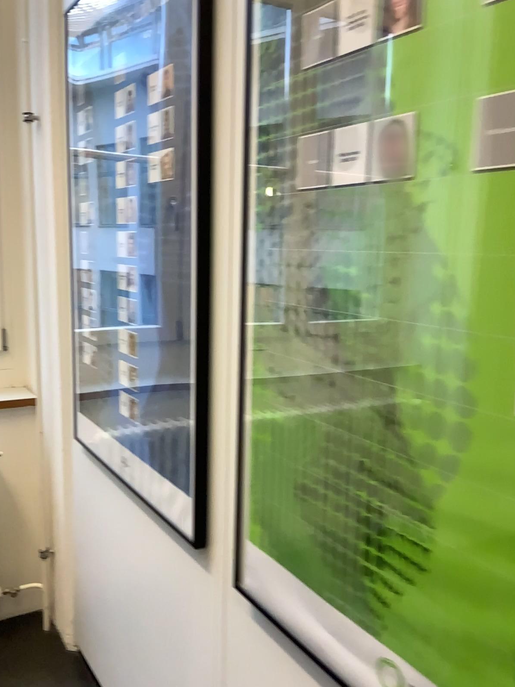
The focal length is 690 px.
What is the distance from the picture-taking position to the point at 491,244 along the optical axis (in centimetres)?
73

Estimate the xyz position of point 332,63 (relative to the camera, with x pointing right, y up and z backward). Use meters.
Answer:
(0.10, 0.39, -0.95)

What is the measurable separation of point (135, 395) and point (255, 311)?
637 millimetres

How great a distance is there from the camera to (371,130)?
877mm

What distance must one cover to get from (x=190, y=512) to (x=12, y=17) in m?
2.03

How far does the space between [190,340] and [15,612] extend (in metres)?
1.82

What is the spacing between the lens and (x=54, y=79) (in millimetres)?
2101

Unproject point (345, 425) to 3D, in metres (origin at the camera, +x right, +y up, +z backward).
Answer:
(0.12, -0.11, -0.96)

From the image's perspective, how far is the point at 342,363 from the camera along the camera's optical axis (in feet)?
3.16

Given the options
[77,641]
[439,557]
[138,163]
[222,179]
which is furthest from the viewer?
[77,641]

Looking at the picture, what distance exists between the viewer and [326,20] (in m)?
0.95

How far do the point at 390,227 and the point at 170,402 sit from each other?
778 mm

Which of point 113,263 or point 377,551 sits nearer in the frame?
point 377,551

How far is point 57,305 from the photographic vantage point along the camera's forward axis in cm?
214

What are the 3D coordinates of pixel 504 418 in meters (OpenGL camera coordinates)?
(0.26, -0.08, -0.73)

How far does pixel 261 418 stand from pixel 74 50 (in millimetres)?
1319

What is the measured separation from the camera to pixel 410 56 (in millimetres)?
819

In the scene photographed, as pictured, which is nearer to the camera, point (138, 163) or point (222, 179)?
point (222, 179)

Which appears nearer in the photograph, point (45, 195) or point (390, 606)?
point (390, 606)

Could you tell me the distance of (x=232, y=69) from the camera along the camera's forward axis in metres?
1.22

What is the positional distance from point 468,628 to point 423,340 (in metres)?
0.33

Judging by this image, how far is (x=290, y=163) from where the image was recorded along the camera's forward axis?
1.06 m

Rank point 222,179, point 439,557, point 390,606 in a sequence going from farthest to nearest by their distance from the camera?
1. point 222,179
2. point 390,606
3. point 439,557
